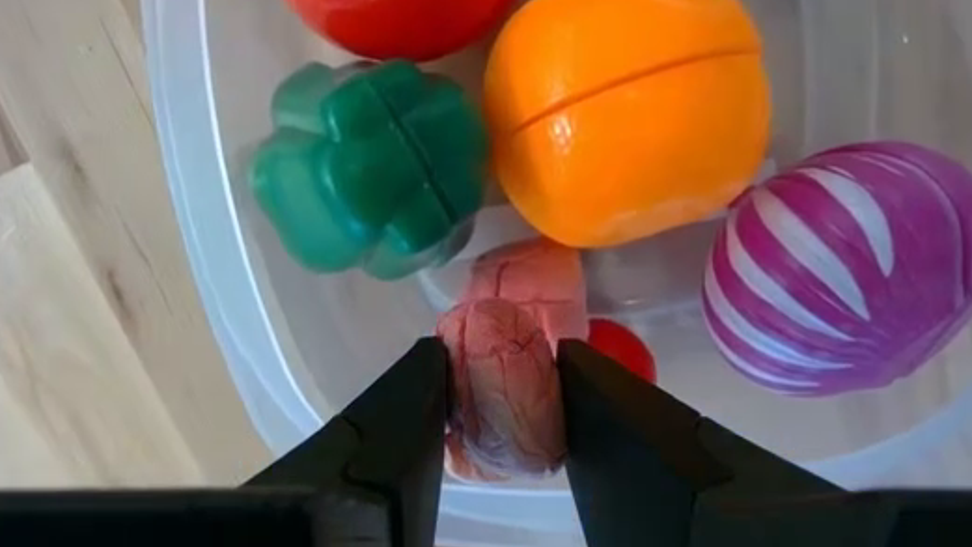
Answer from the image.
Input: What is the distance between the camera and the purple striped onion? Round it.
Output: About 10 centimeters.
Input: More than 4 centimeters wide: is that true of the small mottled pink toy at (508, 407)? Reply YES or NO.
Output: NO.
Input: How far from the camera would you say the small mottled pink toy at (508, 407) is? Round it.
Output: About 9 centimeters.
